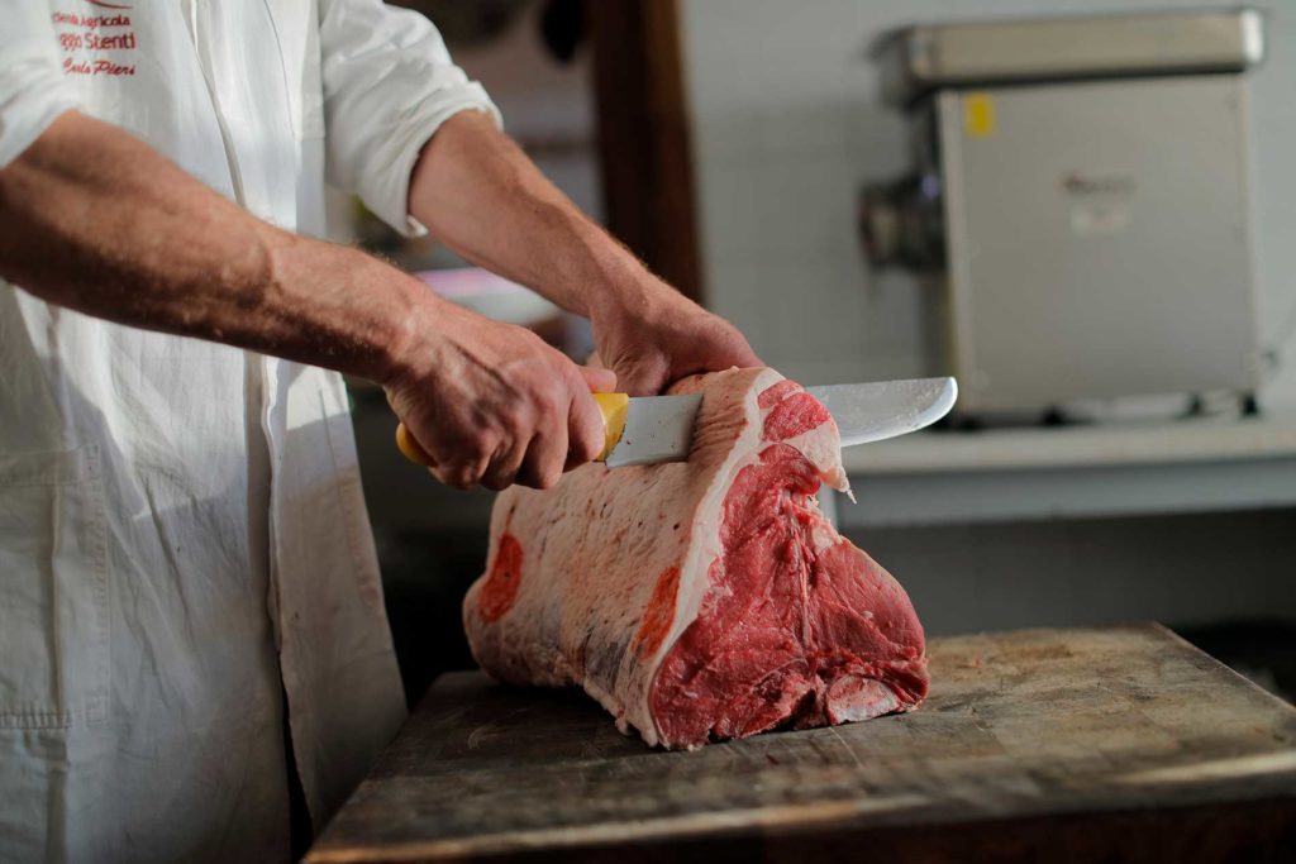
[request] Is the stainless steel machine further back in the scene than the knife handle located at (604, 402)?
[reply] yes
[request] Report the depth value at the raw meat located at (701, 583). Report lengths in inches. No need to be exact.
[reply] ~43 inches
[request] For this image, determine the depth of the knife. Report lengths in inches. No need to be exact.
[reply] ~46 inches
